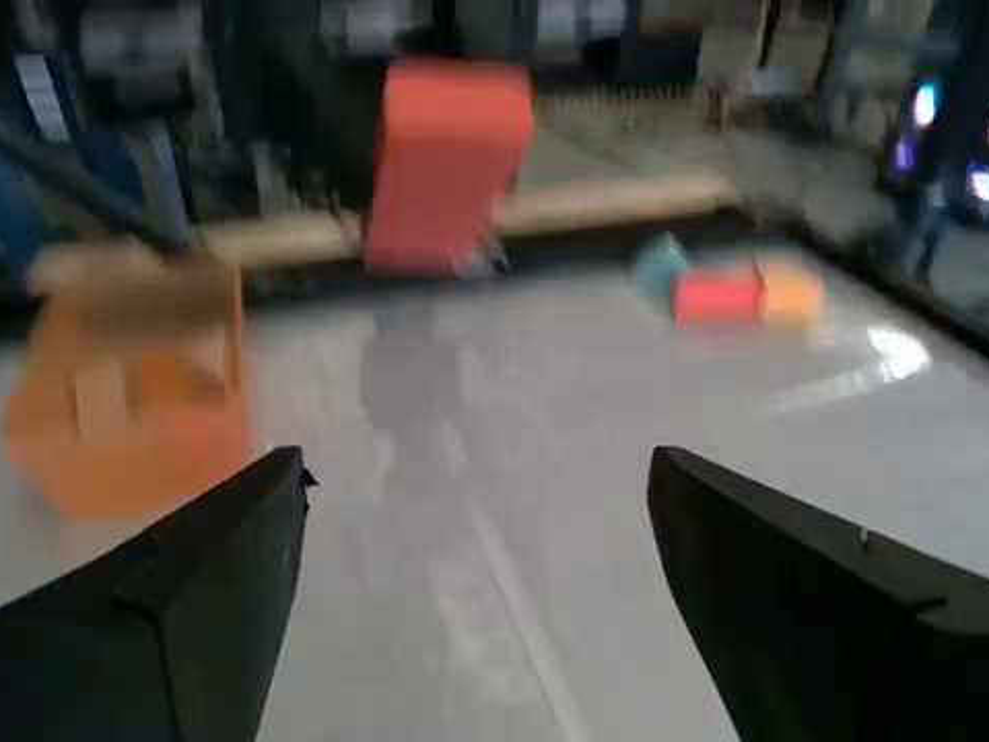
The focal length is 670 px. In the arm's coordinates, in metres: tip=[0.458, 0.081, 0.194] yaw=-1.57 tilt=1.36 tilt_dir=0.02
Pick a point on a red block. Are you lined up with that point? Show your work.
Red block: at (458, 114)
Where the gripper would land if lowered vertically: below the picture
Offset right in the picture ~ 0.003 m
Offset up in the picture ~ 0.053 m
Picture right, in the arm's axes = (cos(yaw), sin(yaw)) = (cos(-1.57), sin(-1.57)) = (0.001, -1.000)
Picture up, in the arm's axes = (-sin(yaw), cos(yaw)) = (1.000, 0.001)
Move = offset right * picture right + offset up * picture up = 0.003 * (0.001, -1.000) + 0.053 * (1.000, 0.001) = (0.053, -0.003) m
Target = tip + move = (0.458, 0.081) + (0.053, -0.003) = (0.511, 0.078) m
Length of the move = sqrt(0.053**2 + (-0.003)**2) = 0.053 m
Lined up (within 0.02 m)? 0.053 >= 0.02, so no
